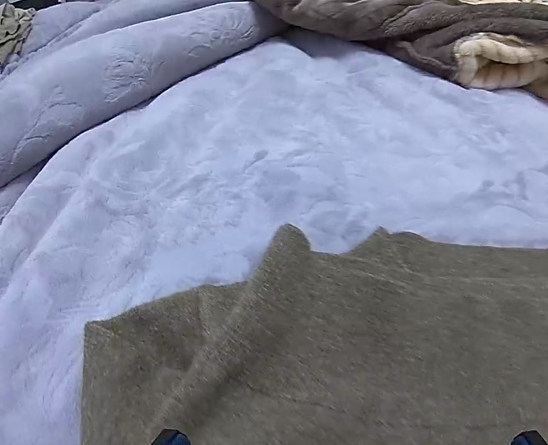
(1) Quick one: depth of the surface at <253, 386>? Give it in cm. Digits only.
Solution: 15.8
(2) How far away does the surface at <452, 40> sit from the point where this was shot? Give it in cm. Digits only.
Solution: 35.2
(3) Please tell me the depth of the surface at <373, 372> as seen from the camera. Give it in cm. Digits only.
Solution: 15.9
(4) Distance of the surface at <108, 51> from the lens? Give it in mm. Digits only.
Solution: 356
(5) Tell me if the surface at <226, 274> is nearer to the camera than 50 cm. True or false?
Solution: True.
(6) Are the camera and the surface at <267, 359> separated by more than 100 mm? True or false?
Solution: True.
